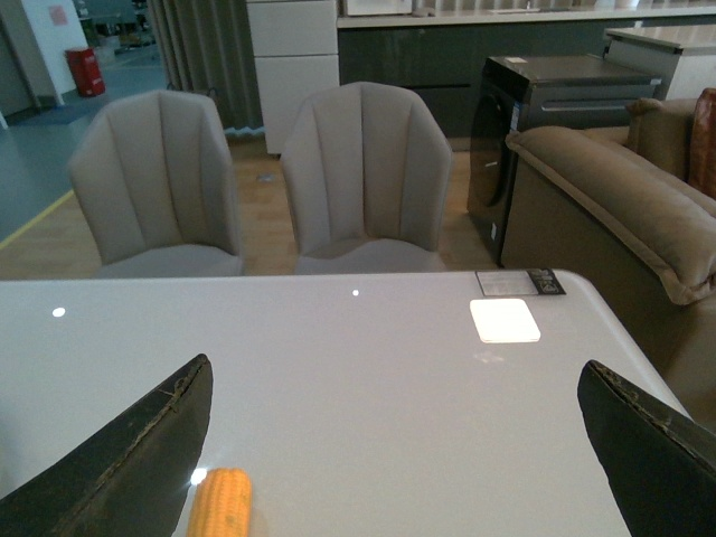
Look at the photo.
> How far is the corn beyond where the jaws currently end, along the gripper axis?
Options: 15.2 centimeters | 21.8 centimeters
15.2 centimeters
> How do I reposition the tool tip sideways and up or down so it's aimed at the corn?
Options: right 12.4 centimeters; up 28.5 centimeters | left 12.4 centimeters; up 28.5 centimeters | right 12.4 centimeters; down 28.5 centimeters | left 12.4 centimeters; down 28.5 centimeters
left 12.4 centimeters; down 28.5 centimeters
